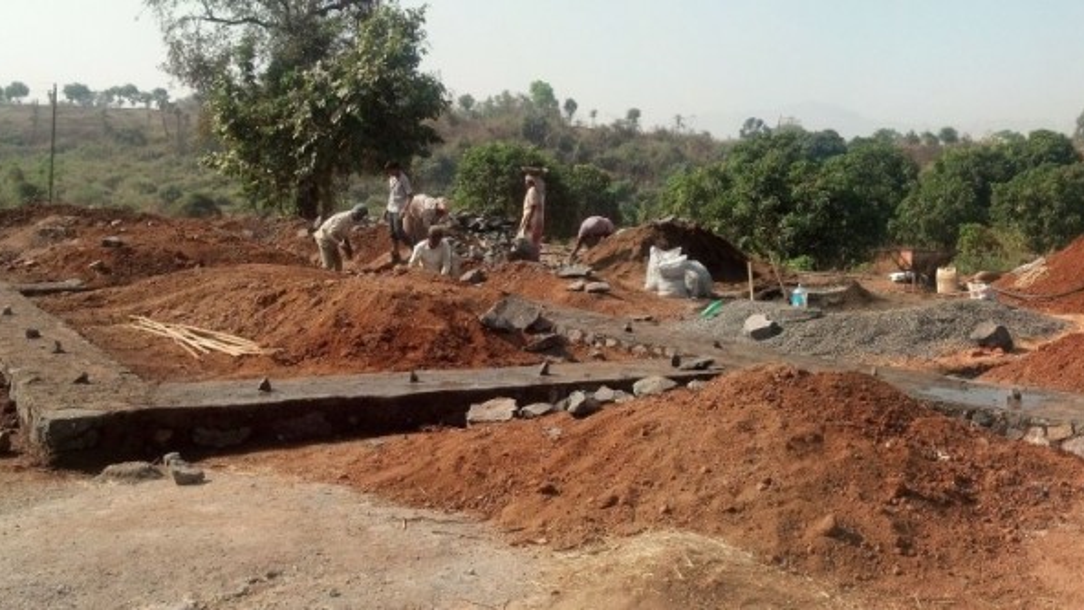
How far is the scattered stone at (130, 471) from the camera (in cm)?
636.3
